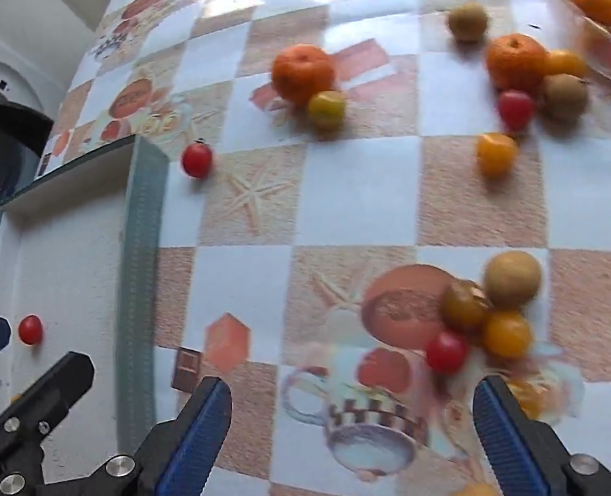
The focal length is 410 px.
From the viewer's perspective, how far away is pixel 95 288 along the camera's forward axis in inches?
10.58

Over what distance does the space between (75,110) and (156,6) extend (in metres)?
0.141

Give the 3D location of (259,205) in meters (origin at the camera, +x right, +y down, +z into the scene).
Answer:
(-0.027, -0.025, 0.237)

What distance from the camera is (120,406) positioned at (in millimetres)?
197

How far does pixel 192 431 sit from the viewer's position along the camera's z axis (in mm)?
86

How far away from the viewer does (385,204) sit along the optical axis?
0.207 m

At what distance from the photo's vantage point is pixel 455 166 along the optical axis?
199 mm

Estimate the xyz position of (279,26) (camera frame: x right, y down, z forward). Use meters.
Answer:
(-0.024, -0.171, 0.281)

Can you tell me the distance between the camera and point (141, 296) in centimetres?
23.3

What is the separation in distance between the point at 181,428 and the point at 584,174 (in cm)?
20.7

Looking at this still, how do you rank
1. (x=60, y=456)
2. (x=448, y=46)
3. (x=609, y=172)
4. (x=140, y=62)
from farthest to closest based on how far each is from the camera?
(x=140, y=62)
(x=60, y=456)
(x=448, y=46)
(x=609, y=172)

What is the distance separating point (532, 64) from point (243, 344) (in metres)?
0.214

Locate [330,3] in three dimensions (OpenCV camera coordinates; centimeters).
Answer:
(1.4, -18.6, 27.0)

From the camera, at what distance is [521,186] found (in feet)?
0.599

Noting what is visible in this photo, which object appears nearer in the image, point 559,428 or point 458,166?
point 559,428

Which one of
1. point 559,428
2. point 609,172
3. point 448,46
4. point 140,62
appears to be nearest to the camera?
point 559,428

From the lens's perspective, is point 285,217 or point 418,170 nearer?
point 418,170

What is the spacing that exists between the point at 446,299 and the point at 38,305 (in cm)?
32.0

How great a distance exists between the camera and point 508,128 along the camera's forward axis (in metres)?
0.192

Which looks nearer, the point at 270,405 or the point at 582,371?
the point at 582,371

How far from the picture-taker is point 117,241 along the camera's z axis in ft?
0.896

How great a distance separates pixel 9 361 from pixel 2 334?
174mm

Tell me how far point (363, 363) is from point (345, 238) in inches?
2.53
